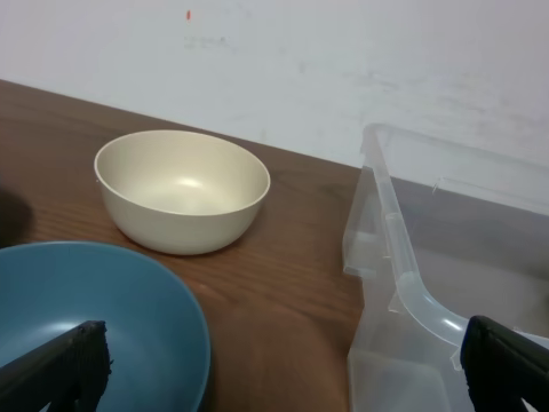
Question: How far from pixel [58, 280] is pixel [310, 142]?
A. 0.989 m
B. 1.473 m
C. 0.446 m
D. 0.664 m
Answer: C

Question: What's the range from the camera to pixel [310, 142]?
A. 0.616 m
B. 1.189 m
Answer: A

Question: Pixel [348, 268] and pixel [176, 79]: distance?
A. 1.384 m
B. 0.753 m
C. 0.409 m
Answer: C

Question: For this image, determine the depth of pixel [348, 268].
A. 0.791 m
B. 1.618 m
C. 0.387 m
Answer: C

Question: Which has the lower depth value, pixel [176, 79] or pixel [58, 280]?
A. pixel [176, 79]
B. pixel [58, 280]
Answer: B

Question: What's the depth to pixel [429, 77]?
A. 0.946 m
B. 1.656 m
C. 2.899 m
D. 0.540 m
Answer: D

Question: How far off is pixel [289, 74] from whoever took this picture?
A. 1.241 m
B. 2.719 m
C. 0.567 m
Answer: C

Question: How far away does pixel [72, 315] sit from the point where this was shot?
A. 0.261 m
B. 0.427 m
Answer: A

